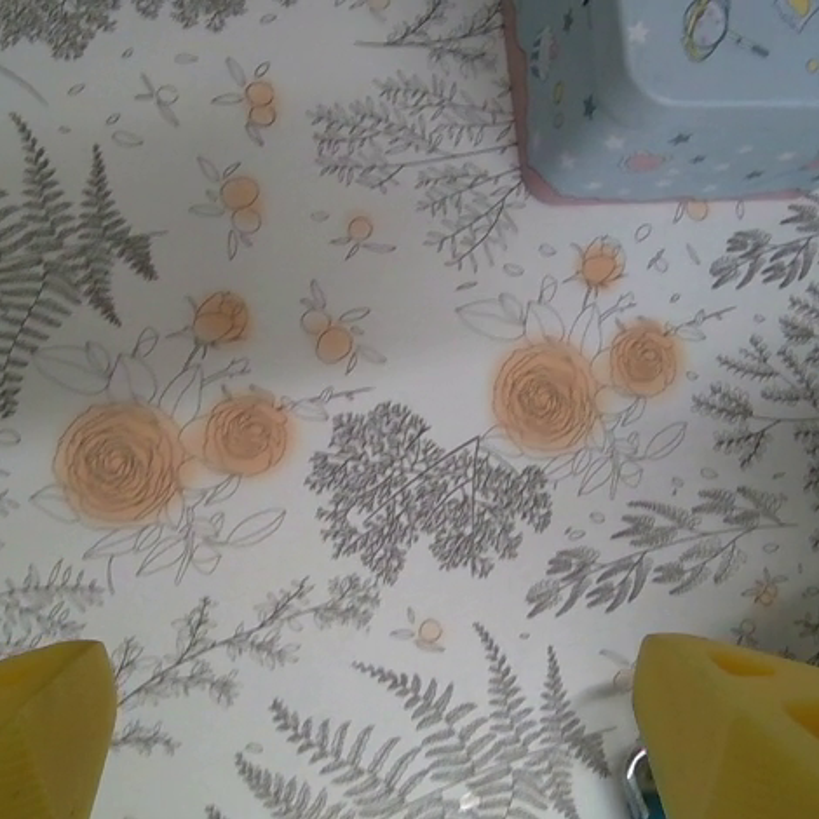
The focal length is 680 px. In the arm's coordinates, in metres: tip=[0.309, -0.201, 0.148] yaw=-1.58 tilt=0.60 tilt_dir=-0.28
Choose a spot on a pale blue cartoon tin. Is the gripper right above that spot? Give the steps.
Pale blue cartoon tin: pixel (647, 100)
Where the gripper would land: (300, 575)
Error right in the image: about 0.085 m
Error up in the image: about 0.127 m
Image right, in the arm's axes = (cos(yaw), sin(yaw)) = (cos(-1.58), sin(-1.58)) = (-0.009, -1.000)
Image up, in the arm's axes = (-sin(yaw), cos(yaw)) = (1.000, -0.009)
Move = error right * image right + error up * image up = 0.085 * (-0.009, -1.000) + 0.127 * (1.000, -0.009) = (0.126, -0.086) m
Goal = tip + move = (0.309, -0.201) + (0.126, -0.086) = (0.435, -0.287) m
Length of the move = sqrt(0.126^2 + (-0.086)^2) = 0.153 m
Lined up (within 0.02 m)? 0.153 >= 0.02, so no
